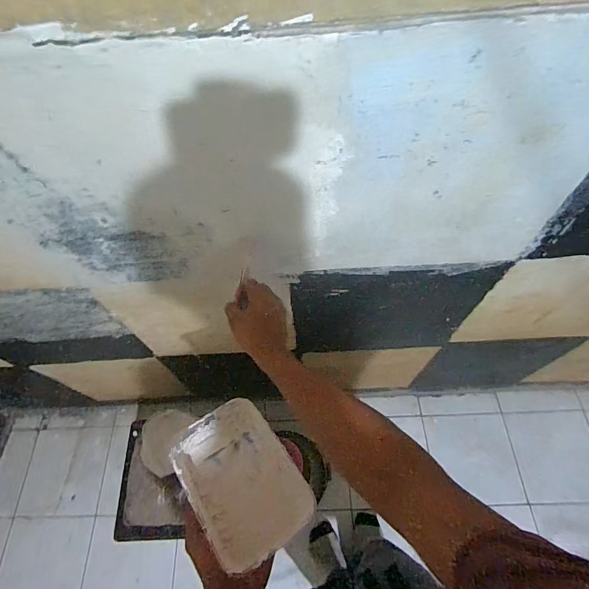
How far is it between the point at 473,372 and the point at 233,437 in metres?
1.196

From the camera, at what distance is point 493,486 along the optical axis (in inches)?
51.66

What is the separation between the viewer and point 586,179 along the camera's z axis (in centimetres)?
50.0

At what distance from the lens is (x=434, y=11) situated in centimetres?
32.1

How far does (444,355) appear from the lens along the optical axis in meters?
1.401

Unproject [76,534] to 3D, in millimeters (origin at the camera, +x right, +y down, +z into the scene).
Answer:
(-708, 778, 1193)

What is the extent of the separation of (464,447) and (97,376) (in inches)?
52.13

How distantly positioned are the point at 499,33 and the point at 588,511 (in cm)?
153.9

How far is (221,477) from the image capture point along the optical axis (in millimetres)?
463

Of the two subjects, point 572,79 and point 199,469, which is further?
point 199,469

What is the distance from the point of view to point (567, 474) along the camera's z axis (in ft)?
4.377

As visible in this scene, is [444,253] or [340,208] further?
[444,253]

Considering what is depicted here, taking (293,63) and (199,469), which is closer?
(293,63)

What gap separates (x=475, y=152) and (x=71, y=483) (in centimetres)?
154.2

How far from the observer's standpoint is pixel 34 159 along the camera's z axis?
432 mm

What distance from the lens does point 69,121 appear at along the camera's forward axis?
1.295 ft

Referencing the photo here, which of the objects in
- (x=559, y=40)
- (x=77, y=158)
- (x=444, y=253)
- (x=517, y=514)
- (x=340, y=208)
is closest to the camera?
(x=559, y=40)

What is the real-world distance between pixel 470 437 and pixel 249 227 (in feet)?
4.139

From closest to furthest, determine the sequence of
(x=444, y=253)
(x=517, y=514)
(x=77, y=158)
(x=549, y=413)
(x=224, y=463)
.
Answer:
(x=77, y=158)
(x=224, y=463)
(x=444, y=253)
(x=517, y=514)
(x=549, y=413)

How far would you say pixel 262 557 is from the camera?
1.246 feet

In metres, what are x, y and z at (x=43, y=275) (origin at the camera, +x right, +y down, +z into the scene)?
(-0.445, -0.035, 0.645)

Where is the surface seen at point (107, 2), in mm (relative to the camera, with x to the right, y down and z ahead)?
(-159, -247, 308)

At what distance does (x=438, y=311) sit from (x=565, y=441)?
99.9cm
